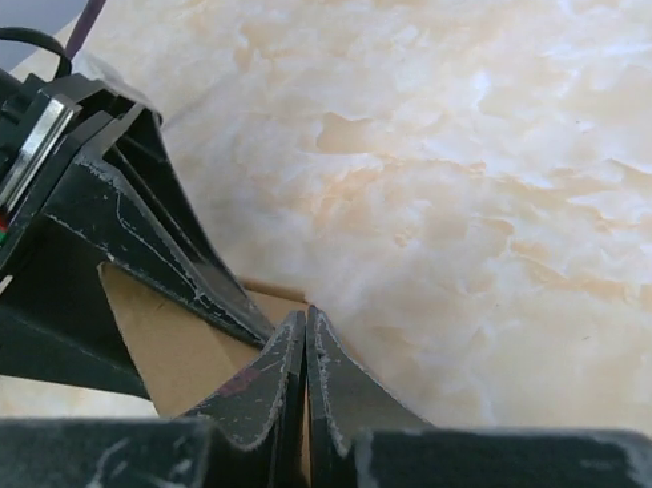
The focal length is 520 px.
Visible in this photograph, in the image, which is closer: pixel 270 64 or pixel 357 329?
pixel 357 329

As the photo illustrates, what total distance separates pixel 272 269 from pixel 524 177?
0.423 feet

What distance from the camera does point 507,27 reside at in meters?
0.293

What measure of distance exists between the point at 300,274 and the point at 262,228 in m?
0.039

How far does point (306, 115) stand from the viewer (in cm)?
31.0

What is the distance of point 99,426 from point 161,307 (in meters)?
0.128

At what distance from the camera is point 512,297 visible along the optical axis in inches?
8.53

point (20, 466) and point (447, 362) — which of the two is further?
point (447, 362)

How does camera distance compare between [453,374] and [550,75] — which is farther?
[550,75]

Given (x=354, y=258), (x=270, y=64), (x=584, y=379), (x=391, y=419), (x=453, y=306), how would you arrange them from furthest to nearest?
1. (x=270, y=64)
2. (x=354, y=258)
3. (x=453, y=306)
4. (x=584, y=379)
5. (x=391, y=419)

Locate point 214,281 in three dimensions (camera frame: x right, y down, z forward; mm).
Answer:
(-36, 12, 170)

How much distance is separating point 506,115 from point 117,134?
187mm

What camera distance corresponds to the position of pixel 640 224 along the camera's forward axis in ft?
0.702

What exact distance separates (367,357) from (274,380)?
0.448 feet

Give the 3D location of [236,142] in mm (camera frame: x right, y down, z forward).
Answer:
(-55, -62, 319)

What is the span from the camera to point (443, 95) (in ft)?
0.930

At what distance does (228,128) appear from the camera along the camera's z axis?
328 millimetres

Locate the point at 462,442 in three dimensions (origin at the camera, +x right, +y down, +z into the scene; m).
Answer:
(0.009, 0.013, 0.033)

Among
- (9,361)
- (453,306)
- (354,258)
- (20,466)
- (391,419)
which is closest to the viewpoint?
(20,466)

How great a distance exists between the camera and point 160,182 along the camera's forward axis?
0.195m

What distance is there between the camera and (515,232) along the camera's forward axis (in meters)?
0.230

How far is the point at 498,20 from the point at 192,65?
0.685ft

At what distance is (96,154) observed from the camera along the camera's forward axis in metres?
0.140
